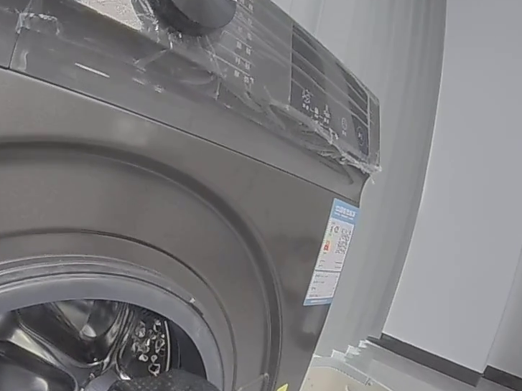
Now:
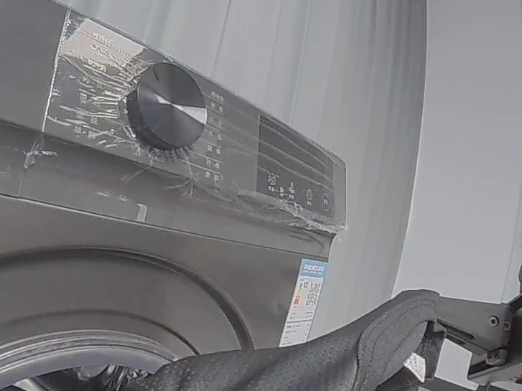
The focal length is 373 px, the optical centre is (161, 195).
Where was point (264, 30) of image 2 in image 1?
out of view
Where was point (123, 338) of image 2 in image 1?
[131, 269]
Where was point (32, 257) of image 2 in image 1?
[21, 152]
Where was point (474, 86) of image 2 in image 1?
[493, 63]
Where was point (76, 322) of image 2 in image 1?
[74, 243]
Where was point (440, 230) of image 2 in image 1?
[454, 208]
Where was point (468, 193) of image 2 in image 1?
[484, 171]
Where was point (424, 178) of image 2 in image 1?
[439, 155]
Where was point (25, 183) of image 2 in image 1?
[16, 51]
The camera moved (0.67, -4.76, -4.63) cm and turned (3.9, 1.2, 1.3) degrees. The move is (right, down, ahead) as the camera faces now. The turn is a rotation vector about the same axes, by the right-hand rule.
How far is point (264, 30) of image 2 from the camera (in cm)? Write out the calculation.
Match in image 1: out of view, so can't triangulate
Estimated depth ~ 113.2 cm
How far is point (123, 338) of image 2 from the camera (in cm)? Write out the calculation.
Match in image 1: (131, 269)
Lens distortion: too large to triangulate
Estimated depth ~ 27.5 cm
